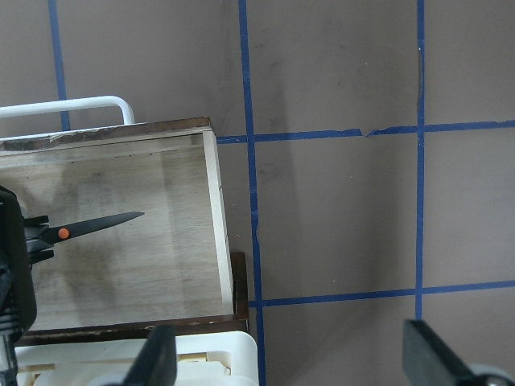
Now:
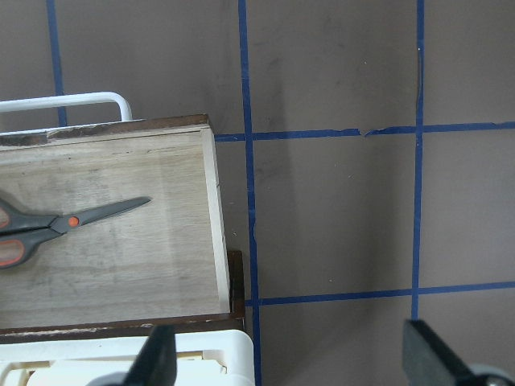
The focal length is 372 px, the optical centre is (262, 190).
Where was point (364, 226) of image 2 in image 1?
[366, 226]
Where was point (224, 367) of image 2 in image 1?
[228, 369]
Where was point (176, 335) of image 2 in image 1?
[179, 337]
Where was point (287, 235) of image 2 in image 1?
[290, 236]
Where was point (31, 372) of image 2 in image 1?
[37, 375]
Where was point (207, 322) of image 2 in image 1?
[210, 323]
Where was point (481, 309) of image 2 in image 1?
[485, 308]
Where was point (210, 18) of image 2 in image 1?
[211, 21]
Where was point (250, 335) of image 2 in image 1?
[254, 336]
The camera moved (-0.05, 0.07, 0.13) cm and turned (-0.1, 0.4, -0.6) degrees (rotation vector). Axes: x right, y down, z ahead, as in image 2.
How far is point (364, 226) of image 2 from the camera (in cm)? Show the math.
In image 1: (366, 226)
Lens distortion: small
Corrected for the turn = (366, 226) rotated by (0.1, -0.4, 0.6) degrees = (363, 226)
Disparity in x = 363 - 364 = -1 px, too small to triangulate
Depth by eye: about 52.9 cm
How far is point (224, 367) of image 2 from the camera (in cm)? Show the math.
In image 1: (228, 369)
Lens distortion: small
Corrected for the turn = (228, 369) rotated by (0.1, -0.4, 0.6) degrees = (224, 368)
Disparity in y = 368 - 367 = 1 px, too small to triangulate
Depth by eye: about 27.6 cm
